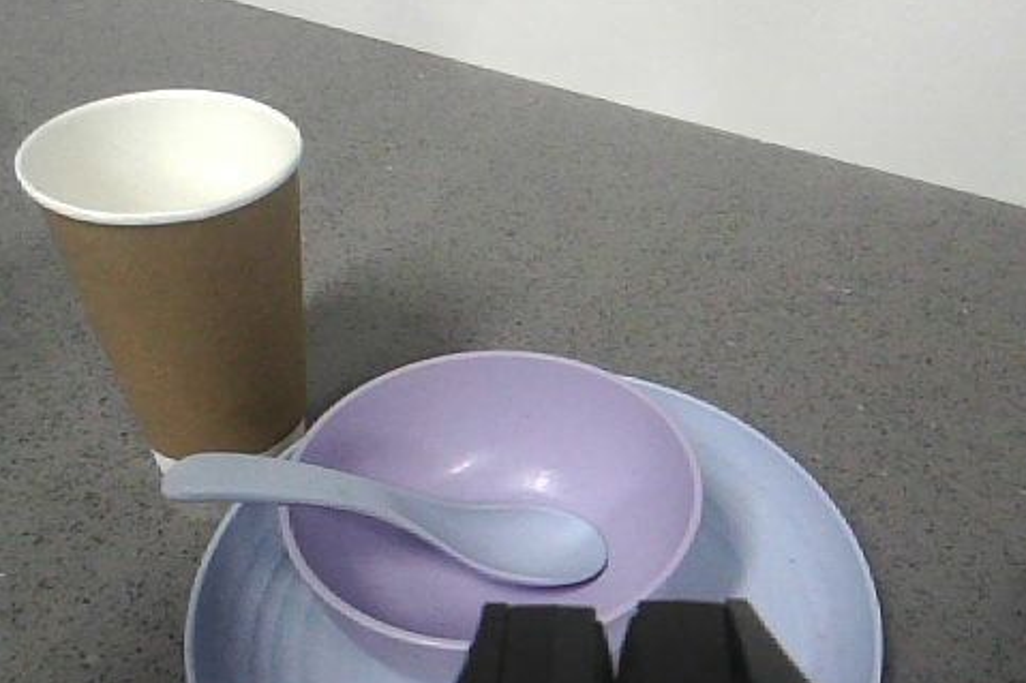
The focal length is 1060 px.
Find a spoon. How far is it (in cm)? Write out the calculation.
Pixel: (532, 544)
Edge pixels: (163, 478), (606, 558)
Size in pixels = sqrt((606 - 163)**2 + (558 - 478)**2) = 450 px
Real size ~ 15.3 cm
Distance from the camera = focal length * real size / size in pixels = 1060 * 15.3 / 450 = 36.0 cm
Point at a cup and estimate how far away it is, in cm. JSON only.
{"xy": [166, 191], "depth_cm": 40.1}
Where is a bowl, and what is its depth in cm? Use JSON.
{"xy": [521, 427], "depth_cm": 40.6}
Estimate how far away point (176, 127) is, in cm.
39.5
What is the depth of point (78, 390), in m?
0.455
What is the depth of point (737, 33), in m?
0.654
